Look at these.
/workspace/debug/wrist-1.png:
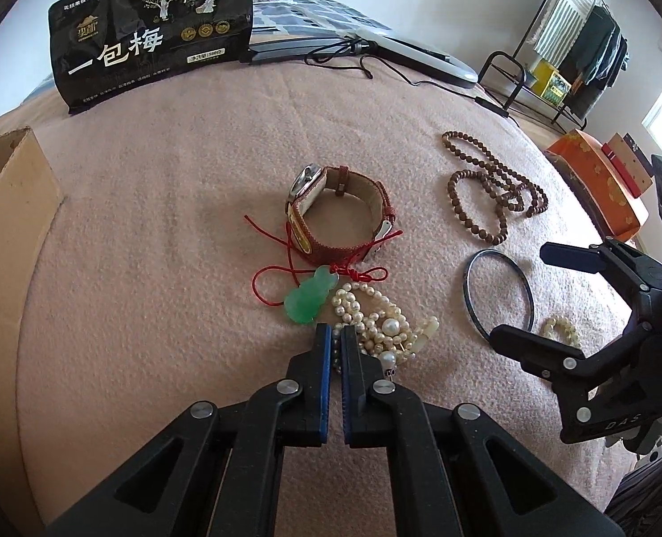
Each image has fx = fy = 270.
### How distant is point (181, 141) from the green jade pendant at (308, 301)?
0.15 m

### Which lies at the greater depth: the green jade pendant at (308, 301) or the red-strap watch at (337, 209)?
the red-strap watch

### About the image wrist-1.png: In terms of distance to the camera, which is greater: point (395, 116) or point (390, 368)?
point (395, 116)

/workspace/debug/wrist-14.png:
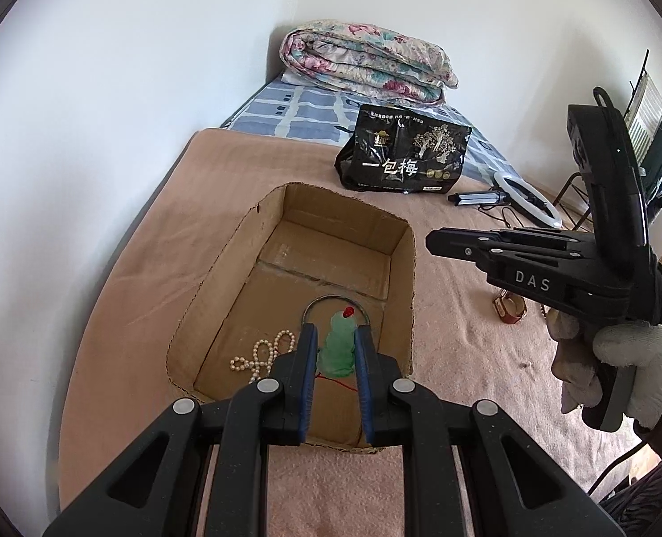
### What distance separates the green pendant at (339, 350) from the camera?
0.12 m

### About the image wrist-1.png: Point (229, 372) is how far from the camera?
0.10 m

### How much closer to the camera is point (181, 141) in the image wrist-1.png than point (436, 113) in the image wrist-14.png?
0.92 m

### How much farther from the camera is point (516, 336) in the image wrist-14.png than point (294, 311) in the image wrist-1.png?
0.19 m

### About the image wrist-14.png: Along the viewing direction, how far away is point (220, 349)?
0.23 m

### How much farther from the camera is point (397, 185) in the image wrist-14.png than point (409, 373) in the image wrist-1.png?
0.34 m

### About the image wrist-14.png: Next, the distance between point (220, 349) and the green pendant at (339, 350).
0.16 m

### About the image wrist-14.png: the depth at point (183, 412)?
0.06 m

